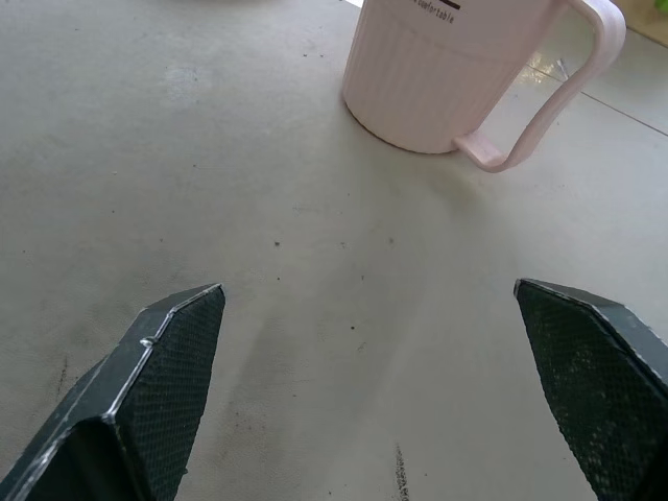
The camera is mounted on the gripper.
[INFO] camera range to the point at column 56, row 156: 6.0 inches
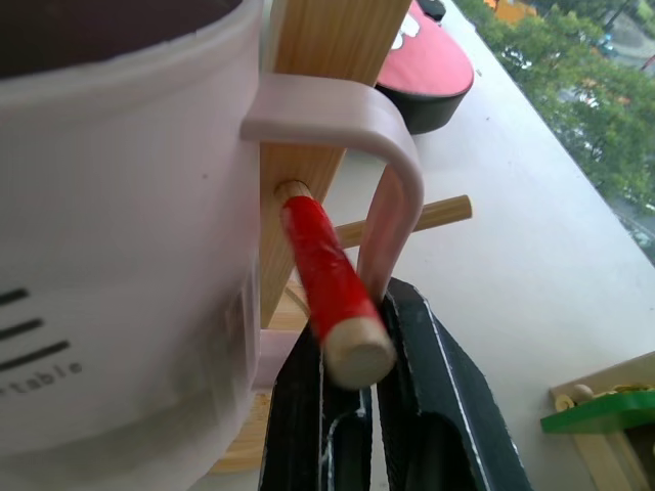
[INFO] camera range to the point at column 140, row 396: 3.1 inches
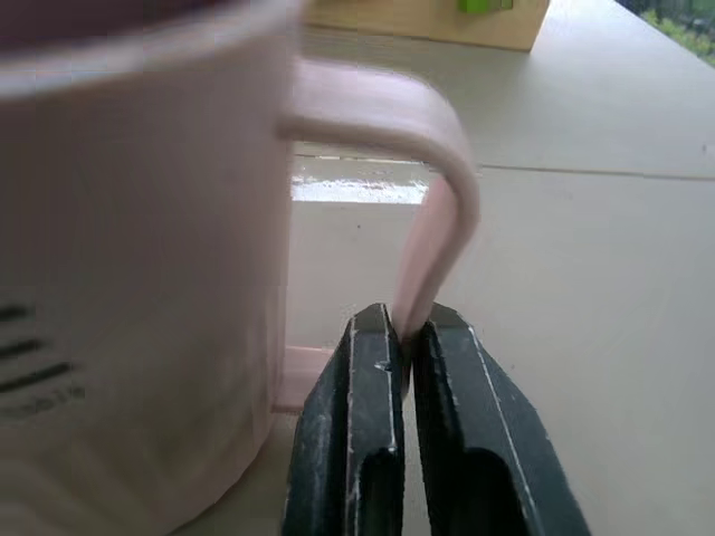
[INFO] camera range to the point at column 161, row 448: 3.1 inches
